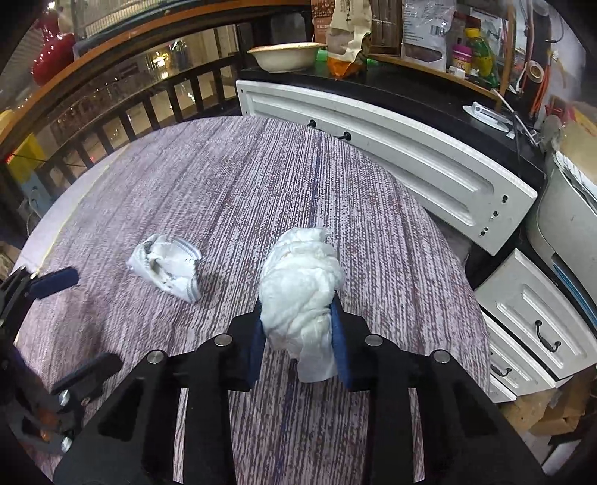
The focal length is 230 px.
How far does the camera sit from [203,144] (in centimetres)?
29.6

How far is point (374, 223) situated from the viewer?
0.178 metres

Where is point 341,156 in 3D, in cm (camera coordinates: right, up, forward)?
(4.7, 9.5, 24.0)

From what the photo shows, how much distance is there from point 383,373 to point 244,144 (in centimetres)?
29.1

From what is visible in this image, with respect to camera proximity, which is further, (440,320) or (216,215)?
(216,215)

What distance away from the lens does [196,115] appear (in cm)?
104.8

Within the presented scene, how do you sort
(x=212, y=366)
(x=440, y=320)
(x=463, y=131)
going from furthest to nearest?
(x=463, y=131)
(x=440, y=320)
(x=212, y=366)

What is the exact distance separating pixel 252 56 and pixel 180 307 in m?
1.273

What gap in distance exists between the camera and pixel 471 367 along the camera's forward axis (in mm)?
99

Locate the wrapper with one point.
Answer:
(168, 265)

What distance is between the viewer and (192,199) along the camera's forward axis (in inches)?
8.54

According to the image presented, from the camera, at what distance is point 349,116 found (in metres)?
0.378

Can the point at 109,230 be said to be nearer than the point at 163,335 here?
No

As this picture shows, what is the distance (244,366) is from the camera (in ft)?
0.220

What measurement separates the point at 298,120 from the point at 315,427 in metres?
0.546

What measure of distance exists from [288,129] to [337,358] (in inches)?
11.50

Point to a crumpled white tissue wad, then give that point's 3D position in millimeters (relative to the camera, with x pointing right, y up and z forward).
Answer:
(298, 276), at (0, -16, 107)

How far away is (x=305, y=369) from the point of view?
3.94 inches

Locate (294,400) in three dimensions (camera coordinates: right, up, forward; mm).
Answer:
(-3, -88, 106)
